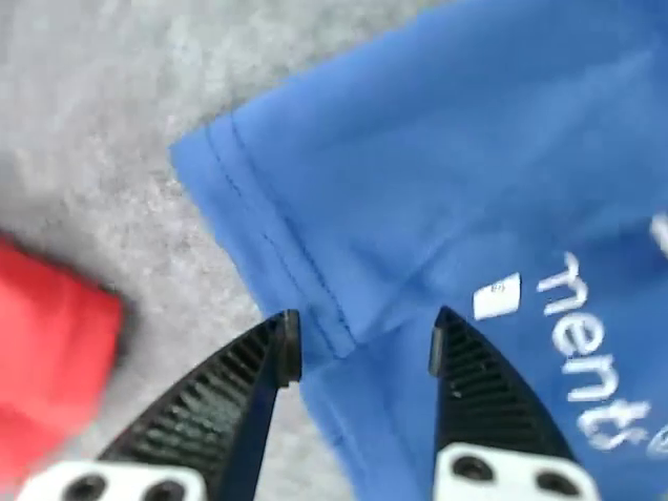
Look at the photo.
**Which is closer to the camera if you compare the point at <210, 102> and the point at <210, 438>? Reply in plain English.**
Weighing the point at <210, 102> against the point at <210, 438> for camera distance, the nearer is the point at <210, 438>.

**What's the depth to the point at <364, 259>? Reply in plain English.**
The point at <364, 259> sits 5.6 inches from the camera.

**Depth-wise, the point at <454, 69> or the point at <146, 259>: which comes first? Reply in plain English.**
Weighing the point at <454, 69> against the point at <146, 259> for camera distance, the nearer is the point at <454, 69>.

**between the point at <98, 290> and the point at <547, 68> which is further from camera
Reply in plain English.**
Of the pair the point at <98, 290> and the point at <547, 68>, the one farther out is the point at <98, 290>.

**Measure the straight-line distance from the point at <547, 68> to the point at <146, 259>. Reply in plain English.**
Between the point at <547, 68> and the point at <146, 259>, the distance is 5.2 inches.

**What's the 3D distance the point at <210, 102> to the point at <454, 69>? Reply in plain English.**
Taking depth into account, the point at <210, 102> and the point at <454, 69> are 2.7 inches apart.

